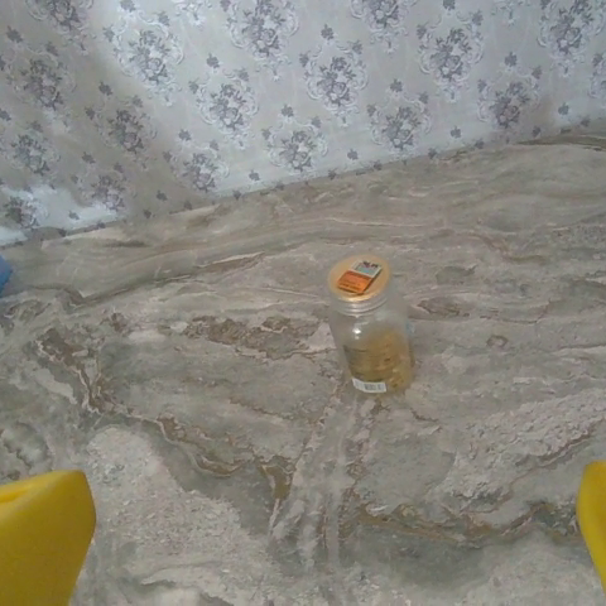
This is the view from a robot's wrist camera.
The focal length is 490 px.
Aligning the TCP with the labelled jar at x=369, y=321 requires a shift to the right.
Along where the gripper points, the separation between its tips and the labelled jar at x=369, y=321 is nineteen centimetres.
